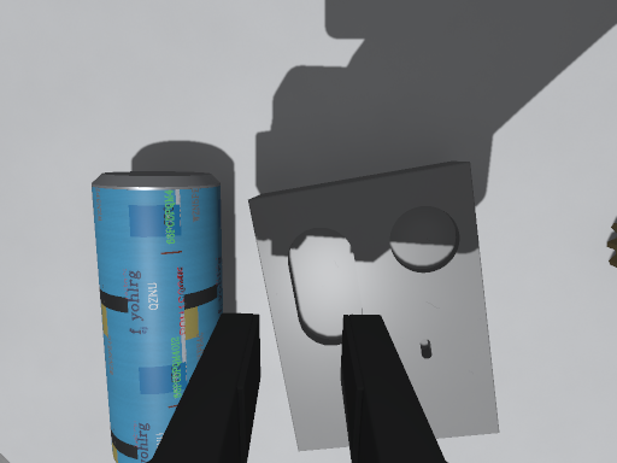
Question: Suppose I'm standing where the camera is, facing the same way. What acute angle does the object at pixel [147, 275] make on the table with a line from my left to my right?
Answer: 89°

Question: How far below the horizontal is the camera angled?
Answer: 78°

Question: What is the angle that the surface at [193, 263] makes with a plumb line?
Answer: 38°

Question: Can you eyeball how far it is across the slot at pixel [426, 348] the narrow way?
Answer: 0.4 centimeters

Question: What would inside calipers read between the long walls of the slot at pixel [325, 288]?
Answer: 2.9 centimeters

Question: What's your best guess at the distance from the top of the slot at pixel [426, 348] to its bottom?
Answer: 0.9 centimeters

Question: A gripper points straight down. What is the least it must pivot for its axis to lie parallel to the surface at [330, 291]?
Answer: 90°

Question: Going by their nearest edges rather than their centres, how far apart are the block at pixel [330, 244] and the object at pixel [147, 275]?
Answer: 1.4 centimeters

